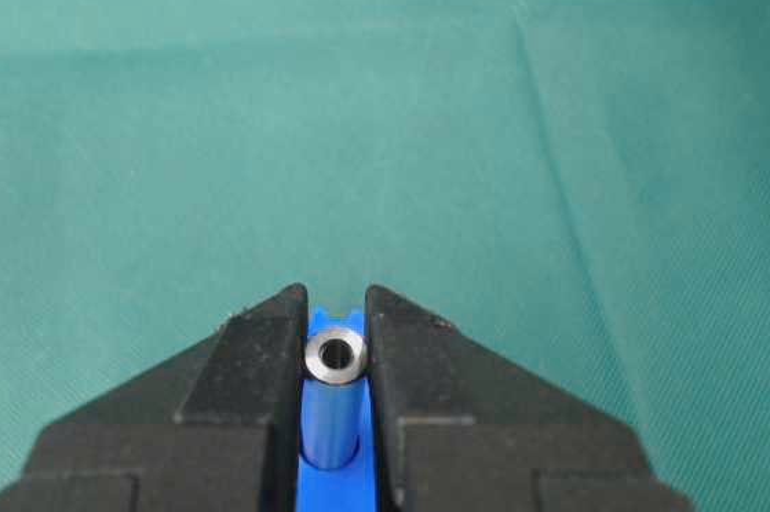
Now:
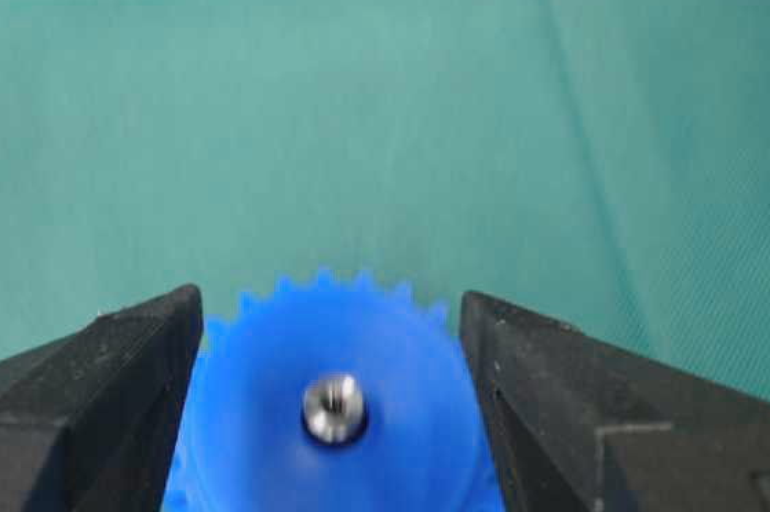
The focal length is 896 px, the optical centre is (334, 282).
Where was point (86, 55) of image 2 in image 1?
[100, 107]
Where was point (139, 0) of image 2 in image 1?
[149, 56]
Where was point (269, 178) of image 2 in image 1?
[268, 221]
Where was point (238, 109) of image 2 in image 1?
[240, 158]
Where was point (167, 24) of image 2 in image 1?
[175, 78]
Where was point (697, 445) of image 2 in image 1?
on the gripper
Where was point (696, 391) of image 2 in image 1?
on the gripper
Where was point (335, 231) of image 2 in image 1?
[329, 271]
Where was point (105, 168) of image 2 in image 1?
[117, 212]
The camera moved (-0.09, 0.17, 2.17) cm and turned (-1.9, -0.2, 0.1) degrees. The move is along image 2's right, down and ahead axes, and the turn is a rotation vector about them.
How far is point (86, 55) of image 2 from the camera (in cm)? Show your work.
In image 1: (100, 107)
Lens distortion: small
Corrected for the turn = (100, 107) rotated by (1.9, 0.2, -0.1) degrees = (101, 77)
Disparity in y = 77 − 55 = 22 px
Pixels from centre = 77 − 282 = -205 px
Depth = (focal length × move down − pixels from centre × move ahead) ÷ disparity = (896 × 0.17 − (-205) × 2.17) ÷ 22 = (152.32 − (-444.85)) ÷ 22 = 597.17 ÷ 22 = 27.1 cm
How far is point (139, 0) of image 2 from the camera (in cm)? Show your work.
In image 1: (149, 56)
Lens distortion: small
Corrected for the turn = (149, 56) rotated by (1.9, 0.2, -0.1) degrees = (150, 25)
Disparity in y = 25 − 0 = 25 px
Pixels from centre = 25 − 282 = -257 px
Depth = (focal length × move down − pixels from centre × move ahead) ÷ disparity = (896 × 0.17 − (-257) × 2.17) ÷ 25 = (152.32 − (-557.69)) ÷ 25 = 710.01 ÷ 25 = 28.4 cm
